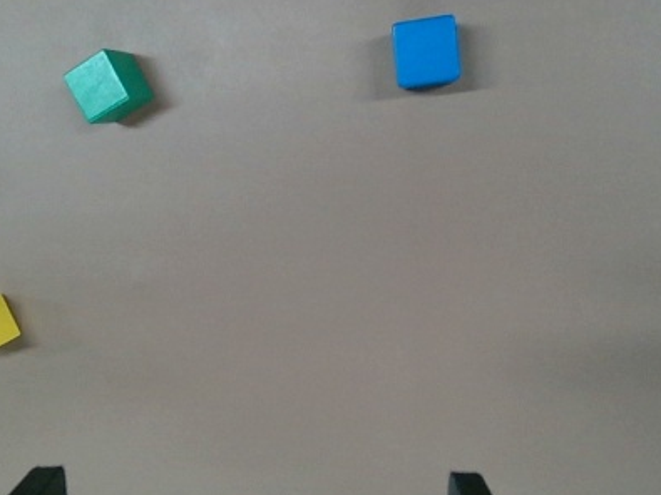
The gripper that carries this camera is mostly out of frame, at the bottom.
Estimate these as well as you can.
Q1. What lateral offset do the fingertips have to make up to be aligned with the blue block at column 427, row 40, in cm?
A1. 10.7 centimetres to the right or so.

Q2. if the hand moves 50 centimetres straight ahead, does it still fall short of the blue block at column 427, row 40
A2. no

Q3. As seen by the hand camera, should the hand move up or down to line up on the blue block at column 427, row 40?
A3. Move up in the image.

